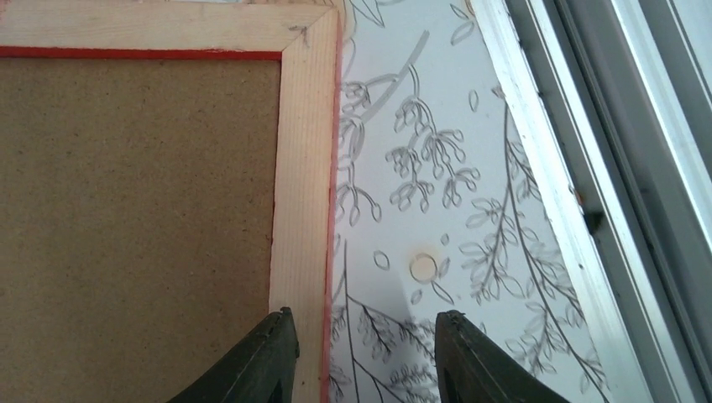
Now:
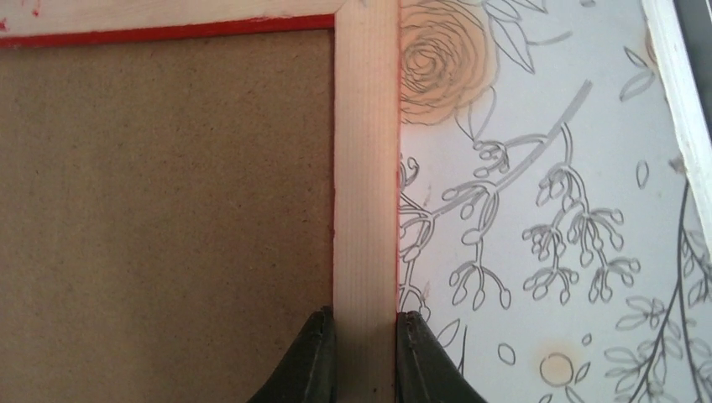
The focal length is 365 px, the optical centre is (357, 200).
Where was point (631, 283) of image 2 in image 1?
[474, 188]
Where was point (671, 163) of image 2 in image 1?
[493, 90]
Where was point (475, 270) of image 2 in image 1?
[349, 191]
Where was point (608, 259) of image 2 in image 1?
[455, 171]
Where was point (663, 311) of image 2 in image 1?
[500, 208]
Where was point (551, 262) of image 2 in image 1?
[410, 177]
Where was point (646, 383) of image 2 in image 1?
[493, 269]
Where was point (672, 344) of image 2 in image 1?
[509, 234]
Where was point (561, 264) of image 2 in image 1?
[418, 178]
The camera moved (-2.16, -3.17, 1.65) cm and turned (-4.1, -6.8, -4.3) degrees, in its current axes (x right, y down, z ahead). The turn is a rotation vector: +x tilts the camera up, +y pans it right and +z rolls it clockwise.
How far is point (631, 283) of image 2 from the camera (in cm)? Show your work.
In image 1: (474, 188)
Lens distortion: small
Without the rotation = (474, 188) rotated by (4.1, 6.8, 4.3) degrees = (526, 172)
Disparity in y = 172 - 283 = -111 px
Pixels from centre = 172 - 200 = -28 px
Depth = (focal length × move down - pixels from centre × move ahead) / disparity = (365 × (-3.17) - (-28) × 1.65) / (-111) = (-1157.05 - (-46.2)) / (-111) = -1110.85 / (-111) = 10.0 cm
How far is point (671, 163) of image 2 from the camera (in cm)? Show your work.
In image 1: (493, 90)
Lens distortion: small
Without the rotation = (493, 90) rotated by (4.1, 6.8, 4.3) degrees = (559, 67)
Disparity in x = 559 - 671 = -112 px
Pixels from centre = 559 - 357 = 202 px
Depth = (focal length × move right - pixels from centre × move ahead) / disparity = (365 × (-2.16) - 202 × 1.65) / (-112) = (-788.4 - 333.3) / (-112) = -1121.7 / (-112) = 10.0 cm
